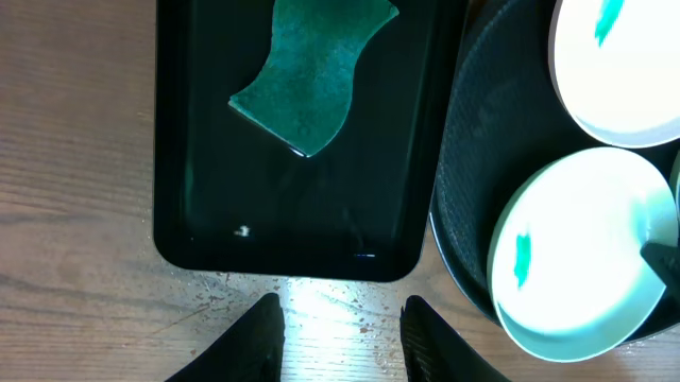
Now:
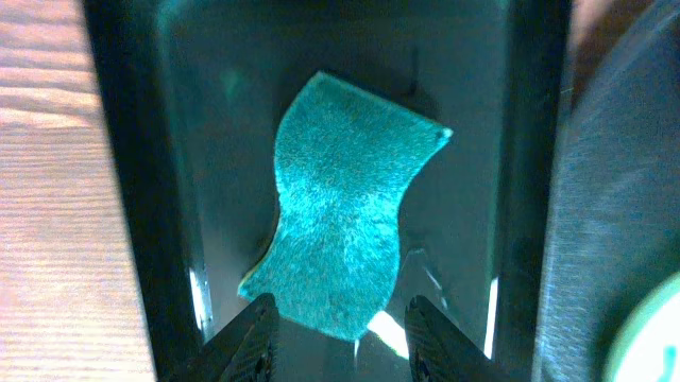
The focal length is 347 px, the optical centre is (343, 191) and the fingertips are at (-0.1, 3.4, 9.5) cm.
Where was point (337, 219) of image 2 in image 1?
[313, 55]
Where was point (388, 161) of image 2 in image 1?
[355, 19]
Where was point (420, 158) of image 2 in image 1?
[376, 23]
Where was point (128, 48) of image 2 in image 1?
out of view
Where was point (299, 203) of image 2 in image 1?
[286, 41]
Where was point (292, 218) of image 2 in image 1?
[280, 52]
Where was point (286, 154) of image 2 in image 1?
[284, 1]
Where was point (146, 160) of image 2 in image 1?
out of view
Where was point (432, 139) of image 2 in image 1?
[387, 9]
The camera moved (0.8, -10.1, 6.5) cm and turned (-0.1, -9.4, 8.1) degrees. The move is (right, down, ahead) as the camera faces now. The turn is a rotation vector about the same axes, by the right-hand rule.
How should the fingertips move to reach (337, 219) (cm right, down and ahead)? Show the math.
Same point in image 1: (313, 55)
Lens distortion: small
Corrected for the turn = (313, 55) rotated by (0.1, 9.4, -8.1) degrees = (351, 57)
Shift in y = 57 - 219 = -162 px
Pixels from centre = 57 - 191 = -134 px
Depth = (focal length × move down - pixels from centre × move ahead) / shift = (347 × (-10.1) - (-134) × 6.5) / (-162) = (-3504.7 - (-871)) / (-162) = -2633.7 / (-162) = 16.3 cm
Right of the camera = (x - centre x) × depth / focal length = (337 - 343) × 16.3 / 347 = -0.3 cm
Down from the camera = (y - centre y) × depth / focal length = (219 - 191) × 16.3 / 347 = 1.3 cm
Offset = (right, down, depth) - fingertips = (-0.3, 1.3, 16.3) - (-0.1, 3.4, 9.5) = (-0.2, -2.1, 6.8) cm
Would the fingertips close on that exact spot? no
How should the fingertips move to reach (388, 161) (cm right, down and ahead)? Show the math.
Same point in image 1: (355, 19)
Lens distortion: small
Corrected for the turn = (355, 19) rotated by (0.1, 9.4, -8.1) degrees = (388, 12)
Shift in y = 12 - 161 = -149 px
Pixels from centre = 12 - 191 = -179 px
Depth = (focal length × move down - pixels from centre × move ahead) / shift = (347 × (-10.1) - (-179) × 6.5) / (-149) = (-3504.7 - (-1163.5)) / (-149) = -2341.2 / (-149) = 15.7 cm
Right of the camera = (x - centre x) × depth / focal length = (388 - 343) × 15.7 / 347 = 2.0 cm
Down from the camera = (y - centre y) × depth / focal length = (161 - 191) × 15.7 / 347 = -1.4 cm
Offset = (right, down, depth) - fingertips = (2.0, -1.4, 15.7) - (-0.1, 3.4, 9.5) = (2.1, -4.8, 6.2) cm
Would the fingertips close on that exact spot? no
